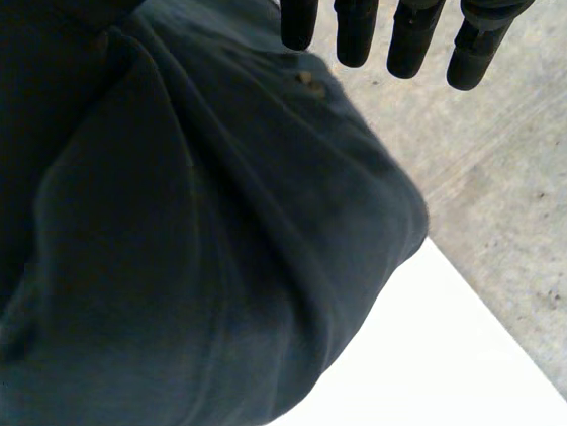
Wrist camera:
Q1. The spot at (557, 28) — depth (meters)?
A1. Estimated at 0.544 m.

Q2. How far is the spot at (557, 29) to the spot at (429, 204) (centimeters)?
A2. 29.2 cm

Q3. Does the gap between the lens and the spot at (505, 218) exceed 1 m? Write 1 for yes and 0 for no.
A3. 0

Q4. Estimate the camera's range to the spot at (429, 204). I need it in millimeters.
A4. The spot at (429, 204) sits about 615 mm away.

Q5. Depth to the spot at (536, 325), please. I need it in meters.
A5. The depth is 0.528 m.

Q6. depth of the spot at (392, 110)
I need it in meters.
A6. Maybe 0.661 m.

